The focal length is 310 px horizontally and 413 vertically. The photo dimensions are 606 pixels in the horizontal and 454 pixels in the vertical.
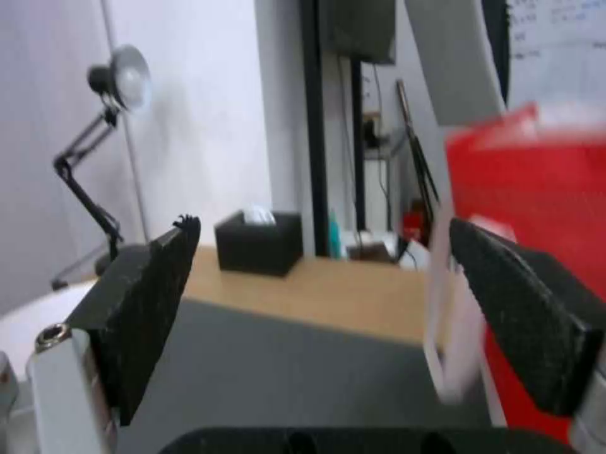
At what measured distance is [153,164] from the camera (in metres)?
1.018

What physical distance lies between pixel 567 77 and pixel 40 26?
301.6 cm

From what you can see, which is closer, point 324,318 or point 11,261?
point 324,318

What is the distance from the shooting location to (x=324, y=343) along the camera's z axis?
0.536m

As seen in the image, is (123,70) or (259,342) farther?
(123,70)

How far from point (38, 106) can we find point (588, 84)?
124.32 inches

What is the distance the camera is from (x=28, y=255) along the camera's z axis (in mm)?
1075

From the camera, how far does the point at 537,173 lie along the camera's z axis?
160 millimetres

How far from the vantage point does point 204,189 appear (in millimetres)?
958

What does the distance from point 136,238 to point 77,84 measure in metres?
0.432

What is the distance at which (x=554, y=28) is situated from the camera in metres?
2.175

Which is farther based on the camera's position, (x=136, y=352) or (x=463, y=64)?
(x=463, y=64)

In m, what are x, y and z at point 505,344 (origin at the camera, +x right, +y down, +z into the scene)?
(0.064, 0.028, 0.097)

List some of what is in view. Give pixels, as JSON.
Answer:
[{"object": "white strap", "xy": [448, 314]}]

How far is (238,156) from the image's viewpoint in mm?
886

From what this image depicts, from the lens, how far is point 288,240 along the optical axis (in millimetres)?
772

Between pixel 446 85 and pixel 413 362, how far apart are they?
1522 millimetres

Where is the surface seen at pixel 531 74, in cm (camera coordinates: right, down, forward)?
(168.6, -84.4, 226.4)
